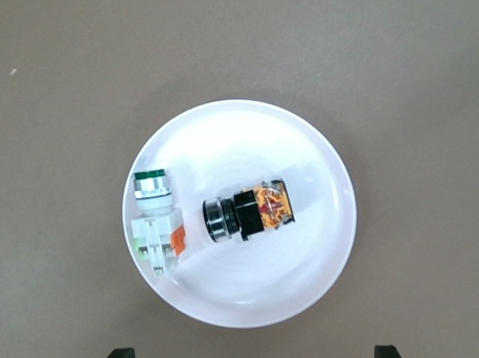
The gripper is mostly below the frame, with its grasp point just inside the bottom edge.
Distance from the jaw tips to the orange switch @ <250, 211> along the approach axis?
5.9 inches.

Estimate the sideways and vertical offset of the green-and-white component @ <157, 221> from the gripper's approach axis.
3.2 inches to the left; 1.3 inches up.

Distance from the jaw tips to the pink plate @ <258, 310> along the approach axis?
7.1 inches.

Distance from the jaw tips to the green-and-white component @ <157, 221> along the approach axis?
5.8 inches.

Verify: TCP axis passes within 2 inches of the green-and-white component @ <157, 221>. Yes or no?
No.

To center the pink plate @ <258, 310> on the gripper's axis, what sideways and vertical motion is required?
0.3 inches to the left; 2.0 inches down.

